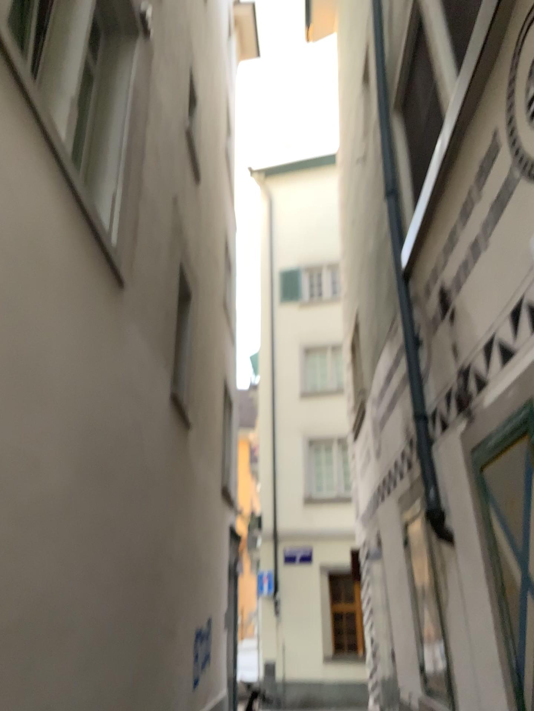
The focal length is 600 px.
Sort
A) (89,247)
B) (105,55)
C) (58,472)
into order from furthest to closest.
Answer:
(105,55) > (89,247) > (58,472)

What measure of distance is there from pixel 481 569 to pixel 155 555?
7.85ft

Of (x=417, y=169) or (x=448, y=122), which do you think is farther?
(x=417, y=169)

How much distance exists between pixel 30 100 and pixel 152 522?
307 centimetres

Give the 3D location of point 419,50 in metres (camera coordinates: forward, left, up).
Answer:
(4.33, -1.09, 2.19)

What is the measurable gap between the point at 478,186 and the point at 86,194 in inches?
85.2

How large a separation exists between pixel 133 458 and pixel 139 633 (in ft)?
3.87

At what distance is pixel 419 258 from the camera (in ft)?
14.3

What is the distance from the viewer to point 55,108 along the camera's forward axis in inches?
118

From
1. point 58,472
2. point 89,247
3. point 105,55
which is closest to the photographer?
point 58,472

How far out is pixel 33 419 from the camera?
2.38 meters

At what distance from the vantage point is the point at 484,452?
3.18 m

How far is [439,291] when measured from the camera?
3.87 m

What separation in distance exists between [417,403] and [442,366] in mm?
587

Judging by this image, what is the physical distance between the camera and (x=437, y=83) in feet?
13.4

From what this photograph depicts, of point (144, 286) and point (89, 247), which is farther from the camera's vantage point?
point (144, 286)

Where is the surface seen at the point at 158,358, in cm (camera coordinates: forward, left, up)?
(487, 89, -4)

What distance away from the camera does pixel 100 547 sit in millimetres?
3199

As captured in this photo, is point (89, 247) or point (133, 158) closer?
point (89, 247)

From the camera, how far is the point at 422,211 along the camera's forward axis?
4.10 m

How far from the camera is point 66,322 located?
2.78 m

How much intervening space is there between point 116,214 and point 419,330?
2.26 meters

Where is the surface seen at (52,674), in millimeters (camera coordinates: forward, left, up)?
(2512, 899, -1344)
